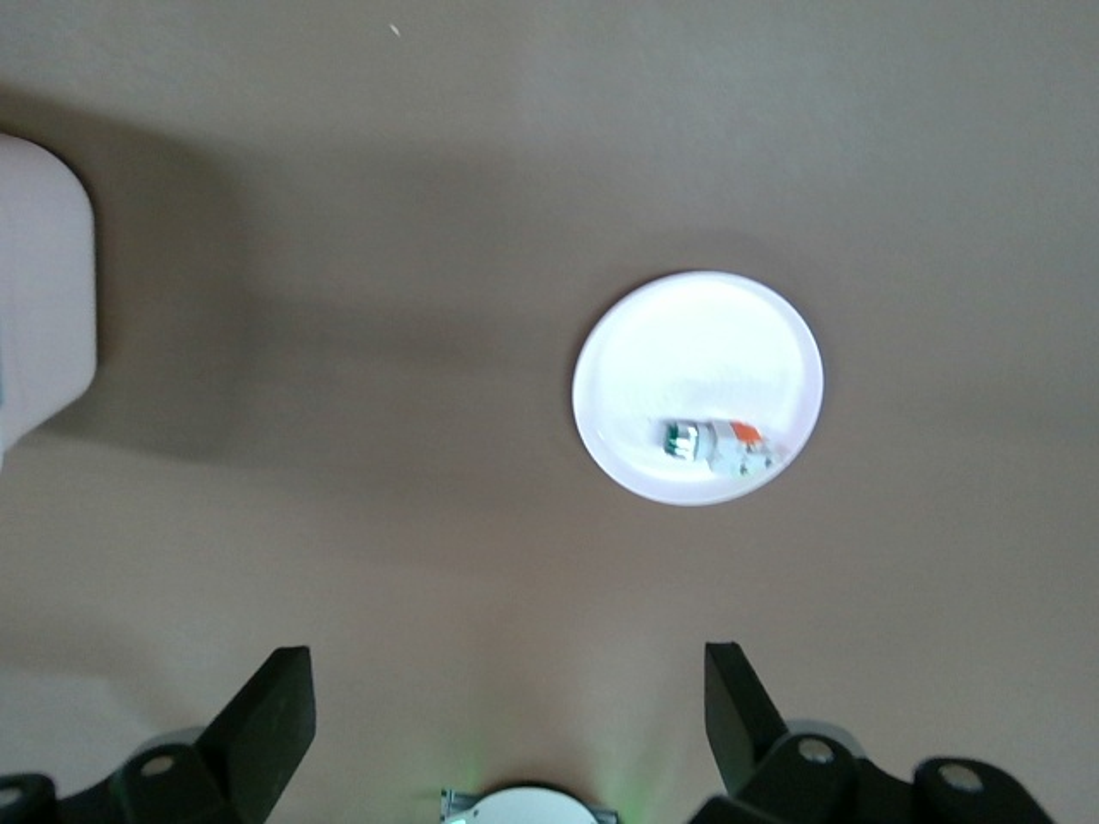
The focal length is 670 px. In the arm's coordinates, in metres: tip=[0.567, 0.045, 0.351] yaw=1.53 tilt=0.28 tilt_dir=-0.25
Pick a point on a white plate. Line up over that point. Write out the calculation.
White plate: at (699, 344)
Spot straight below the gripper: (562, 310)
Error right in the picture: about 0.103 m
Error up in the picture: about -0.025 m
Picture right, in the arm's axes = (cos(yaw), sin(yaw)) = (cos(1.53), sin(1.53)) = (0.041, 0.999)
Picture up, in the arm's axes = (-sin(yaw), cos(yaw)) = (-0.999, 0.041)
Move = error right * picture right + error up * picture up = 0.103 * (0.041, 0.999) + (-0.025) * (-0.999, 0.041) = (0.029, 0.102) m
Target = tip + move = (0.567, 0.045) + (0.029, 0.102) = (0.596, 0.147) m
Distance to move = sqrt(0.029^2 + 0.102^2) = 0.106 m
Lined up already (within 0.02 m)? 0.106 >= 0.02, so no
